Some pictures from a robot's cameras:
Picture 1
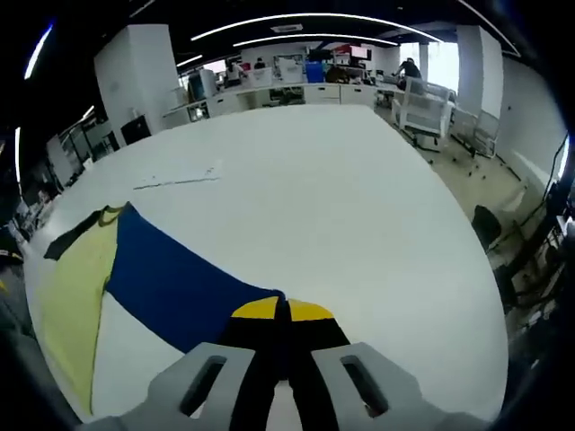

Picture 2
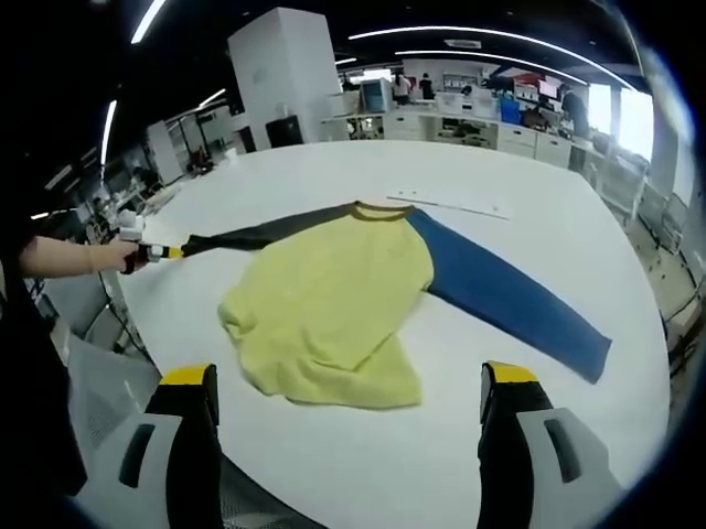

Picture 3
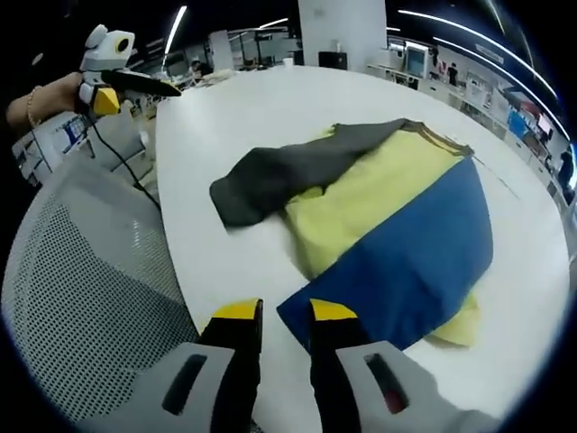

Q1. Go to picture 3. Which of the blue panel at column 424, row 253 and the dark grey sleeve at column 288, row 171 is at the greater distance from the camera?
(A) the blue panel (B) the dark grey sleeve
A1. (B)

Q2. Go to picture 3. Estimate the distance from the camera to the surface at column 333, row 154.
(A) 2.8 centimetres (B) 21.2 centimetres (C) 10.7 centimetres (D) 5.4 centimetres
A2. (B)

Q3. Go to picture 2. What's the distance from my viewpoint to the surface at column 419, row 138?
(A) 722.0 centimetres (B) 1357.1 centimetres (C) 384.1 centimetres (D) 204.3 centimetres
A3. (D)

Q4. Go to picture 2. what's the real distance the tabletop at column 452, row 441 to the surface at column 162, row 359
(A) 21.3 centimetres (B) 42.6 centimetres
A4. (B)

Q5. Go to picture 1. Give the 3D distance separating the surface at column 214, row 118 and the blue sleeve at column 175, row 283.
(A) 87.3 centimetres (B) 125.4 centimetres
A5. (A)

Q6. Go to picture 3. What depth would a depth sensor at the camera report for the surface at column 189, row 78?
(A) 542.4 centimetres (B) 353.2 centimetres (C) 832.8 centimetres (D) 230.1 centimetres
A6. (B)

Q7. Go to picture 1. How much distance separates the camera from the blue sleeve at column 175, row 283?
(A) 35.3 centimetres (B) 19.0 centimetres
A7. (B)

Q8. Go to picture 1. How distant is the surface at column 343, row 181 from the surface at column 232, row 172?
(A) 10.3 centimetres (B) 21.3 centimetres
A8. (B)

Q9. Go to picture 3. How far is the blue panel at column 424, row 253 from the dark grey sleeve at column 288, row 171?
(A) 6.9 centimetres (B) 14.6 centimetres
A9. (B)

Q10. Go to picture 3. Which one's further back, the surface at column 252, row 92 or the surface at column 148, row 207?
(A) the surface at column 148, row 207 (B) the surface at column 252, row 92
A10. (B)

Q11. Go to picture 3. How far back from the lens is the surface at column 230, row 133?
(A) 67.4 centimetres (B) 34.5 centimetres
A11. (B)

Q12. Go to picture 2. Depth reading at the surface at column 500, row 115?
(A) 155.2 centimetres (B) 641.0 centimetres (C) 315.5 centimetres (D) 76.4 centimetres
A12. (A)

